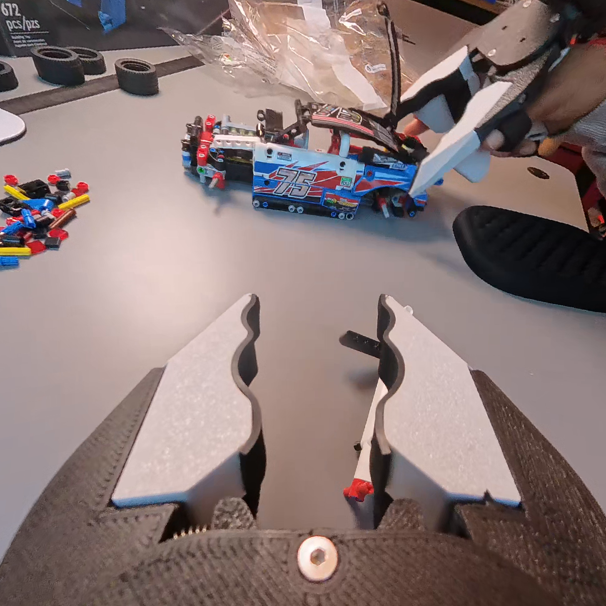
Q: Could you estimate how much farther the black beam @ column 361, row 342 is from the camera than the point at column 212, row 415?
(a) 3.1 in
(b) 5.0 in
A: (b) 5.0 in
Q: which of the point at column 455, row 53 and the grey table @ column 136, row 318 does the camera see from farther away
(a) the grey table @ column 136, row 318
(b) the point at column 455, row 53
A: (b) the point at column 455, row 53
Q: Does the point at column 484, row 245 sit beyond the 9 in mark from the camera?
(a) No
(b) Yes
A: (b) Yes
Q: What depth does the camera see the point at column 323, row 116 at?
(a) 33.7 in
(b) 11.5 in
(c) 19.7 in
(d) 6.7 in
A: (b) 11.5 in
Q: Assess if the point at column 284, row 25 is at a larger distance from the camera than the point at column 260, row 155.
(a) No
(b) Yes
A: (b) Yes
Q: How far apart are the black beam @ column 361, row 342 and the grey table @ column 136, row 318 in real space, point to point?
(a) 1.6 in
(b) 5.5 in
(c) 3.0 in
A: (b) 5.5 in
